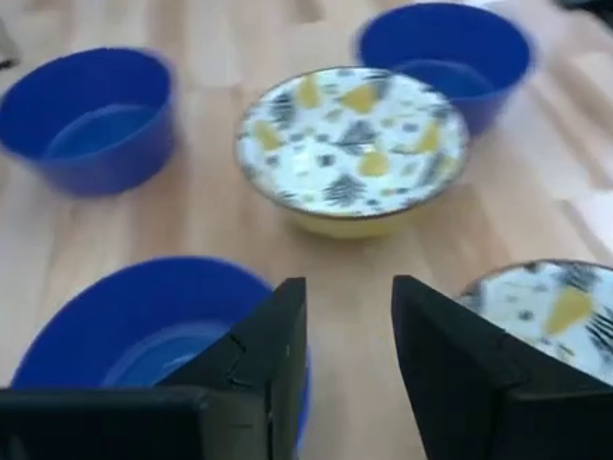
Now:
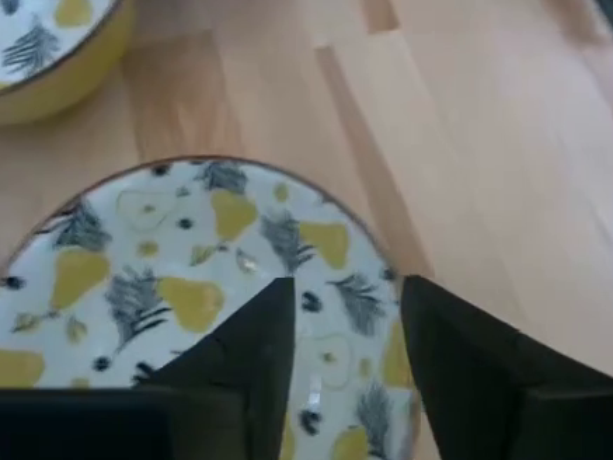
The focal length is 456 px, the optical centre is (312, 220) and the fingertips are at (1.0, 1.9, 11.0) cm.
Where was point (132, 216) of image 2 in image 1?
[500, 304]
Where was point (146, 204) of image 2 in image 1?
[512, 295]
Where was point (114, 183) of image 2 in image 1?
[503, 274]
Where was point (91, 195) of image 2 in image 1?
[488, 282]
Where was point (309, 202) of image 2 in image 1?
out of view
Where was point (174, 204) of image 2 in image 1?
[529, 297]
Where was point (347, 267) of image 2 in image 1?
out of view
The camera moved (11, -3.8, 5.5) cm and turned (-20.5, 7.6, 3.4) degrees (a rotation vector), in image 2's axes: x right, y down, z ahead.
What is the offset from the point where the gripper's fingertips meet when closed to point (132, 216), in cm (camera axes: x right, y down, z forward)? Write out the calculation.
Same point in image 1: (500, 304)
Lens distortion: small
With the camera's turn undone = (500, 304) rotated by (20.5, -7.6, -3.4) degrees = (432, 130)
Shift in x = 432 − 132 = 300 px
Pixels from centre = 432 − 312 = 120 px
Depth = (focal length × move right − pixels from centre × move ahead) ÷ shift = (456 × 11 − 120 × 5.5) ÷ 300 = (5016 − 660) ÷ 300 = 4356 ÷ 300 = 14.5 cm
Right of the camera = (x − centre x) × depth ÷ focal length = (132 − 312) × 14.5 ÷ 456 = -5.7 cm
Down from the camera = (y − centre y) × depth ÷ focal length = (216 − 220) × 14.5 ÷ 456 = -0.1 cm
From the fingertips = (right, down, depth) − fingertips = (-5.7, -0.1, 14.5) − (1.0, 1.9, 11.0) = (-6.7, -2.0, 3.5) cm
Between the fingers? no
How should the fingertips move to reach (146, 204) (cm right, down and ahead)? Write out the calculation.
Same point in image 1: (512, 295)
Lens distortion: small
With the camera's turn undone = (512, 295) rotated by (20.5, -7.6, -3.4) degrees = (444, 120)
Shift in x = 444 − 146 = 298 px
Pixels from centre = 444 − 312 = 132 px
Depth = (focal length × move right − pixels from centre × move ahead) ÷ shift = (456 × 11 − 132 × 5.5) ÷ 298 = (5016 − 726) ÷ 298 = 4290 ÷ 298 = 14.4 cm
Right of the camera = (x − centre x) × depth ÷ focal length = (146 − 312) × 14.4 ÷ 456 = -5.2 cm
Down from the camera = (y − centre y) × depth ÷ focal length = (204 − 220) × 14.4 ÷ 456 = -0.5 cm
From the fingertips = (right, down, depth) − fingertips = (-5.2, -0.5, 14.4) − (1.0, 1.9, 11.0) = (-6.2, -2.4, 3.4) cm
Between the fingers? no
